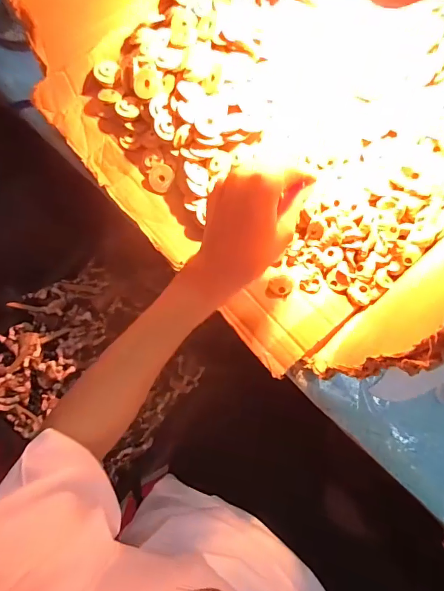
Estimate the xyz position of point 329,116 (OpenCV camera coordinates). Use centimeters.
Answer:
(10.7, -17.8, 39.4)

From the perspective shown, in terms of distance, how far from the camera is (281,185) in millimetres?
280

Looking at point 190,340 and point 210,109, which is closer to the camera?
point 210,109

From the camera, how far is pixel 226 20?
0.383 m

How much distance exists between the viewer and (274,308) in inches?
15.33

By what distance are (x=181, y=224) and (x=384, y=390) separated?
0.258 m

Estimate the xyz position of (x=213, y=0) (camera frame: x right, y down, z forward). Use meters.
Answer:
(-0.008, -0.285, 0.384)

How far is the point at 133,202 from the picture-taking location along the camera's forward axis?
41.8 cm

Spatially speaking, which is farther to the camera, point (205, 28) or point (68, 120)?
point (68, 120)

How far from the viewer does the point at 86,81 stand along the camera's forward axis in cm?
42.7

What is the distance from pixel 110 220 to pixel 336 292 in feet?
1.301

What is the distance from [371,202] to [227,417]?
370 millimetres

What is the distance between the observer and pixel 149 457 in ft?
1.929

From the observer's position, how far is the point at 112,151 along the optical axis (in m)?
0.429

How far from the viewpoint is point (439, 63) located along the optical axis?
1.299 ft

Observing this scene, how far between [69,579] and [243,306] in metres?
0.247

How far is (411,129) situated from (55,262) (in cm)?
53.9

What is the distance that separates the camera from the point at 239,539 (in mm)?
418

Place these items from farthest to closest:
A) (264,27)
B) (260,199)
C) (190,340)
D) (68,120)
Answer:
(190,340), (68,120), (264,27), (260,199)

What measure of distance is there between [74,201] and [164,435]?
0.396m

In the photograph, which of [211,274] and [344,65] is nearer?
[211,274]

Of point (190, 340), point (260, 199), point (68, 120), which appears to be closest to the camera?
point (260, 199)

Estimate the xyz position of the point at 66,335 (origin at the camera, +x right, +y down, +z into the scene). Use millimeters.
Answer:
(-231, 60, 592)
